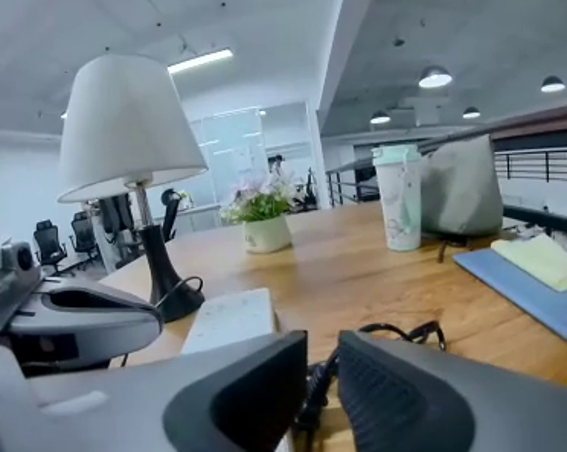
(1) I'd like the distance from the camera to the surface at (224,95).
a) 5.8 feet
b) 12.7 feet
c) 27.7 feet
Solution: b
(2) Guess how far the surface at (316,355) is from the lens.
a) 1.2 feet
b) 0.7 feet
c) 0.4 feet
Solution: b
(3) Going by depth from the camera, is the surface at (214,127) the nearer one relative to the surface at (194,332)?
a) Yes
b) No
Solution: b
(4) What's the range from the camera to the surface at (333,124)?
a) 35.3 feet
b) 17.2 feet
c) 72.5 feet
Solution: b
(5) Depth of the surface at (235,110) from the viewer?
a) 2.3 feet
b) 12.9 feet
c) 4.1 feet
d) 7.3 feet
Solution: b
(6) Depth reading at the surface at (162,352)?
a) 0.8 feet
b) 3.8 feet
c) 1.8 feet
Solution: a
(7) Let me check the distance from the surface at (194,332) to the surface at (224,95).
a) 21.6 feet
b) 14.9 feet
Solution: b
